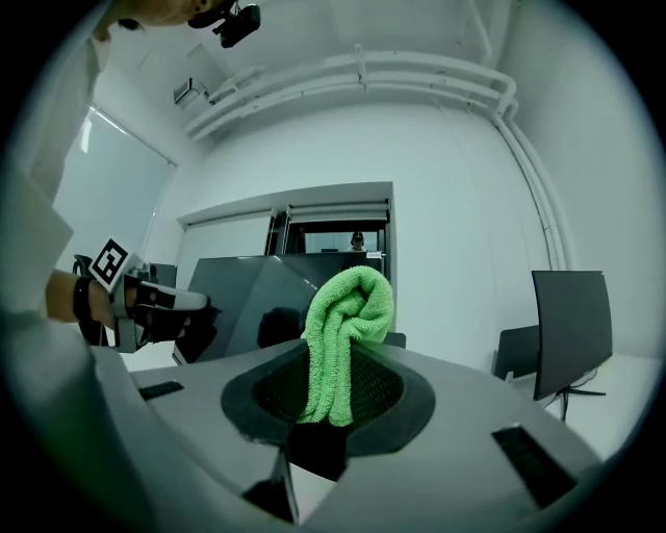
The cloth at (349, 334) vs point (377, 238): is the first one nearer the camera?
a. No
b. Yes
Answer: b. Yes
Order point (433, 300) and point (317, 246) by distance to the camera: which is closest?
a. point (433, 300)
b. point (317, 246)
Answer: a. point (433, 300)
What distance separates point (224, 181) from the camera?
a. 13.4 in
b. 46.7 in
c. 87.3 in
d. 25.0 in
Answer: b. 46.7 in
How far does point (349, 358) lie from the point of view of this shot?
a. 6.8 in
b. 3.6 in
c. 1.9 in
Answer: b. 3.6 in
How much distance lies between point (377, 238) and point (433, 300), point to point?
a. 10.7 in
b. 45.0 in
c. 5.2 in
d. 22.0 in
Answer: d. 22.0 in
